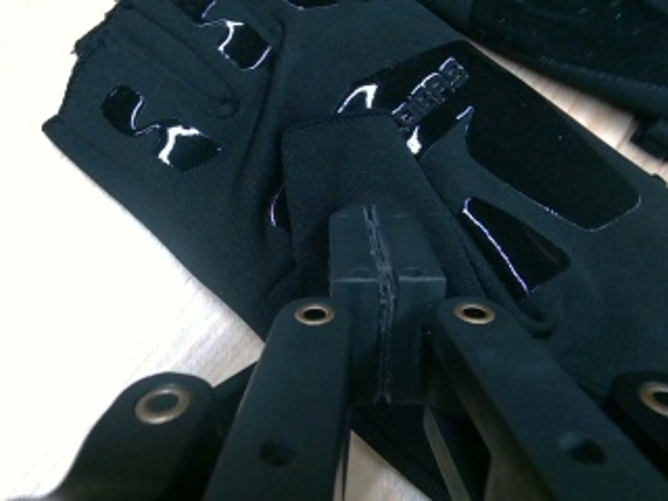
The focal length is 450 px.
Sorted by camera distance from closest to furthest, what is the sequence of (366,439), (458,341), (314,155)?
(458,341) → (366,439) → (314,155)

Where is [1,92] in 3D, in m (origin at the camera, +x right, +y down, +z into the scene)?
(-0.089, -0.042, 0.121)

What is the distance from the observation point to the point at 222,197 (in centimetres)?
10.7

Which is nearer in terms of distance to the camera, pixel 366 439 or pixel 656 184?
pixel 366 439

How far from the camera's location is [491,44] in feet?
0.446

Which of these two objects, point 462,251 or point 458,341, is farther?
point 462,251

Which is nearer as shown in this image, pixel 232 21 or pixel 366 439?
pixel 366 439

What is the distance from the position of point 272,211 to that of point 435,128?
5.1 cm

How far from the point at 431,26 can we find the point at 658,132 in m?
0.070

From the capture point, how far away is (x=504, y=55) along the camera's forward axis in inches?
5.36

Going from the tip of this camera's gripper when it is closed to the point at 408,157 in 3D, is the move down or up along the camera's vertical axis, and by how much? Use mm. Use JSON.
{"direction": "up", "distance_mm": 26}

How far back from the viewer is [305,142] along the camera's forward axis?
0.115 meters

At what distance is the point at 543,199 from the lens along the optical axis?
112 millimetres

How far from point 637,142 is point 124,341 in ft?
0.479

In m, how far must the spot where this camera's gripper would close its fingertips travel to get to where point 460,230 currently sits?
0.022

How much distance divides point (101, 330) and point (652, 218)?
138 mm

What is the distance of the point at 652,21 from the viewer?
0.409 feet

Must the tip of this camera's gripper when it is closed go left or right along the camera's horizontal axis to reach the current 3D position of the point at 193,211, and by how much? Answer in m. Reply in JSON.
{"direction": "left", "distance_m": 0.043}

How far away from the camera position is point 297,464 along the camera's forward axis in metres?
0.049

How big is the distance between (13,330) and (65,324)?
1.1 cm

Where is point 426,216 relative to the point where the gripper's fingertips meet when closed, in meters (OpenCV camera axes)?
(0.012, -0.010, -0.002)

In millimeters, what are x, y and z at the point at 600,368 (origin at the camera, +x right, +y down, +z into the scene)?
(61, 27, 103)

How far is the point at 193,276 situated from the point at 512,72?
0.110 m

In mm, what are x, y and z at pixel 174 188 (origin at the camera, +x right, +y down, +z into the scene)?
(-37, -14, 105)

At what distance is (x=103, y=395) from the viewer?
0.336 feet

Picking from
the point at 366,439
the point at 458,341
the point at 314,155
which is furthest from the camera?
the point at 314,155

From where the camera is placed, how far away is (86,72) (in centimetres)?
11.0
